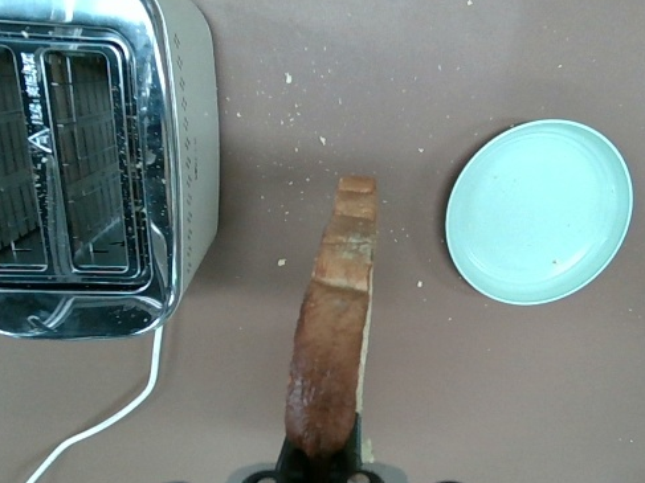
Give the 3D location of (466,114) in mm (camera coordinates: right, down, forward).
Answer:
(143, -126, 500)

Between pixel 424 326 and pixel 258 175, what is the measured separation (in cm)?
24.9

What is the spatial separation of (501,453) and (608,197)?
35.1 centimetres

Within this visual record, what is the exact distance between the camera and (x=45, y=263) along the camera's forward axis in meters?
0.35

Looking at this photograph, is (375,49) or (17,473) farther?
(17,473)

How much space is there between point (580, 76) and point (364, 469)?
49.2 centimetres

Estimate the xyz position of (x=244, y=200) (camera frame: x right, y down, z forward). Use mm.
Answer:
(-78, -41, 523)

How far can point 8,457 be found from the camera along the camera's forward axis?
61.5cm

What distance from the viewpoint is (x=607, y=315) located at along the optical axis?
22.88 inches

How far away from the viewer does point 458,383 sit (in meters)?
0.61

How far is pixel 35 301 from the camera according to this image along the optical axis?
35.1cm

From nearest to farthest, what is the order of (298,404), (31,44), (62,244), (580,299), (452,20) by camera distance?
(298,404)
(31,44)
(62,244)
(452,20)
(580,299)

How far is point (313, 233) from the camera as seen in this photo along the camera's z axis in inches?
21.10

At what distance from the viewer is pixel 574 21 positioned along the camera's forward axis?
18.64 inches

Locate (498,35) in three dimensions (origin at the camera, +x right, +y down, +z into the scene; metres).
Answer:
(0.167, -0.196, 0.476)

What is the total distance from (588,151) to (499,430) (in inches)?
14.14

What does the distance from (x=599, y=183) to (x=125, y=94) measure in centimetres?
45.5

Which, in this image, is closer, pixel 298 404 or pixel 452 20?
pixel 298 404

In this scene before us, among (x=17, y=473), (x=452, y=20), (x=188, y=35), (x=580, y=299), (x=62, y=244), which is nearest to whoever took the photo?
(x=62, y=244)

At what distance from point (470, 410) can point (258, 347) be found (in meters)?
0.27

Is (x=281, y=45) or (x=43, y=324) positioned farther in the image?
(x=281, y=45)

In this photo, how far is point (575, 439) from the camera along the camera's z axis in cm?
64.1

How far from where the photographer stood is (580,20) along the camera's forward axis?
0.47 metres
